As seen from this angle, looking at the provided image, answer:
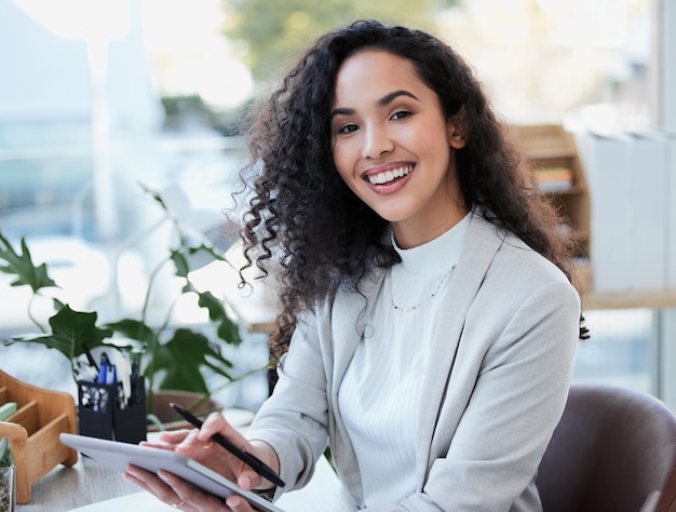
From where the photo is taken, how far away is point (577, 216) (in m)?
2.72

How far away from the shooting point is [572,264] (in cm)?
153

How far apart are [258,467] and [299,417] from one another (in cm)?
20

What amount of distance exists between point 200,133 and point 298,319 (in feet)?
5.22

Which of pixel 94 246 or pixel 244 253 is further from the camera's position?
pixel 94 246

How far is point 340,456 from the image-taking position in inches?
58.6

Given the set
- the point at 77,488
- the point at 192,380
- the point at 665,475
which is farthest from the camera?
the point at 192,380

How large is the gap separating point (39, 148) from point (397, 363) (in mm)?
1891

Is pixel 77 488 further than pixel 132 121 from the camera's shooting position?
No

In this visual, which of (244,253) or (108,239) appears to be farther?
(108,239)

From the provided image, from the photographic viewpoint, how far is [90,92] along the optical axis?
2969 millimetres

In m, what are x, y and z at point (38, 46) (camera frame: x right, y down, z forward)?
(-0.90, -0.63, 2.91)

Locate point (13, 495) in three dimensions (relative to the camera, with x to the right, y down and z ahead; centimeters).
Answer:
(-42, 31, 124)

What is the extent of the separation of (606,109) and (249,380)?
1.50m

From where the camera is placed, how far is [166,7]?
2.98m

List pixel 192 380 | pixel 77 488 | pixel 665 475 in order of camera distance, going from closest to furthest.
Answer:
1. pixel 665 475
2. pixel 77 488
3. pixel 192 380

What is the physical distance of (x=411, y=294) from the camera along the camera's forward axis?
1.48m

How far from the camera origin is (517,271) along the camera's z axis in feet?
4.29

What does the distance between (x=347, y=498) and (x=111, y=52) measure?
1926 mm

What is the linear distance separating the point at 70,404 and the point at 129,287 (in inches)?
63.2

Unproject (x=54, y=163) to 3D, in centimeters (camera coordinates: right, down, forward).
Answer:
(-87, -28, 298)

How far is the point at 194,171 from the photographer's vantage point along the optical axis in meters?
3.06

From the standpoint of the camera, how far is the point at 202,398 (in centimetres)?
187
